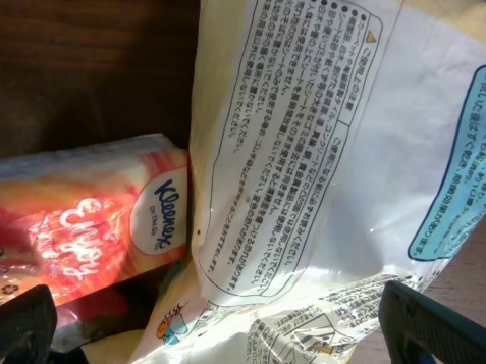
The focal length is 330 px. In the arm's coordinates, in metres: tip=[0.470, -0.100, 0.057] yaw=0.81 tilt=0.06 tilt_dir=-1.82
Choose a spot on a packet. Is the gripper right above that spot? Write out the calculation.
Packet: at (369, 100)
Spot straight below the gripper: (216, 297)
Error right in the image ~ 0.039 m
Error up in the image ~ 0.054 m
Image right, in the arm's axes = (cos(yaw), sin(yaw)) = (cos(0.81), sin(0.81)) = (0.689, 0.724)
Image up, in the arm's axes = (-sin(yaw), cos(yaw)) = (-0.724, 0.689)
Move = error right * image right + error up * image up = 0.039 * (0.689, 0.724) + 0.054 * (-0.724, 0.689) = (-0.012, 0.065) m
Goal = tip + move = (0.470, -0.100) + (-0.012, 0.065) = (0.458, -0.035) m
Length of the move = sqrt((-0.012)**2 + 0.065**2) = 0.066 m
Lined up (within 0.02 m)? 0.066 >= 0.02, so no
